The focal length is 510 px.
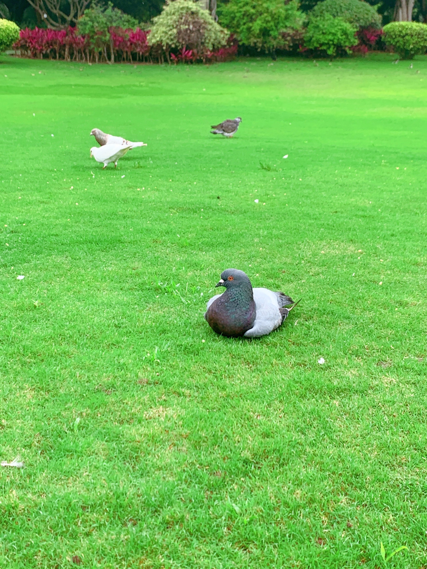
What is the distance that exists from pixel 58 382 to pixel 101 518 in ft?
3.67

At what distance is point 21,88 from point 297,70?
1393 centimetres

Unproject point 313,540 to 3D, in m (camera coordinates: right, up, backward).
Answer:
(0.42, -1.08, -2.17)

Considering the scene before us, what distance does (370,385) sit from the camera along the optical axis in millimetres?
3232

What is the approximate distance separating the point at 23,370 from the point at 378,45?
3519 cm

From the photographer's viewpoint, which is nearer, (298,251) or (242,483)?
(242,483)

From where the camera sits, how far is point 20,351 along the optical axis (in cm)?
348

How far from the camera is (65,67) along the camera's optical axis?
964 inches

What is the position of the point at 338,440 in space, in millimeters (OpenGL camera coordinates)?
(668, -833, -2746)

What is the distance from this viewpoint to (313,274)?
195 inches

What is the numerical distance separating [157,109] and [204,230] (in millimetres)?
11598

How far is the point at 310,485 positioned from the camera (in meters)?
2.44

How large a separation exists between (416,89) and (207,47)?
11.2 metres

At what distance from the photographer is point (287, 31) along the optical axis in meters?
28.0

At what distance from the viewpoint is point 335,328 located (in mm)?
3945

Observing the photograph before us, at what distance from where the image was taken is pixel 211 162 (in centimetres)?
980

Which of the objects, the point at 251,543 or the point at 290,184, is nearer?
the point at 251,543

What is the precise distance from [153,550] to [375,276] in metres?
3.54

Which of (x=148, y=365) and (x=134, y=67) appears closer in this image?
(x=148, y=365)

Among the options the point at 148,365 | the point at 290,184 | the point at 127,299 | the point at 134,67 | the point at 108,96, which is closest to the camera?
the point at 148,365

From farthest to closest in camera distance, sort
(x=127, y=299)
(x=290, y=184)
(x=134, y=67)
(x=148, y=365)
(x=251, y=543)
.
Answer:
1. (x=134, y=67)
2. (x=290, y=184)
3. (x=127, y=299)
4. (x=148, y=365)
5. (x=251, y=543)

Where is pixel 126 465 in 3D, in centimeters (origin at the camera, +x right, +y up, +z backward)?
(-43, -89, -253)

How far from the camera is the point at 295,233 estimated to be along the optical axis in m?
6.06
